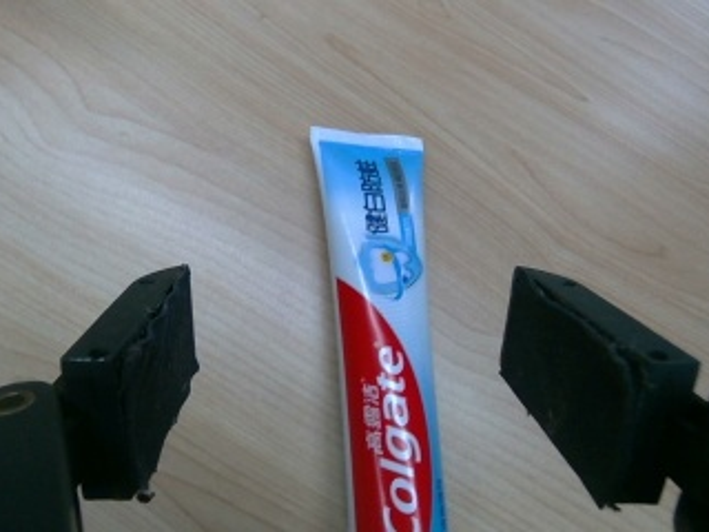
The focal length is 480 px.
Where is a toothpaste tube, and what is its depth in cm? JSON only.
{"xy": [368, 165], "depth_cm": 23.0}
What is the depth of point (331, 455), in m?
0.21
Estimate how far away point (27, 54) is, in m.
0.23
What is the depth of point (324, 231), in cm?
23.2
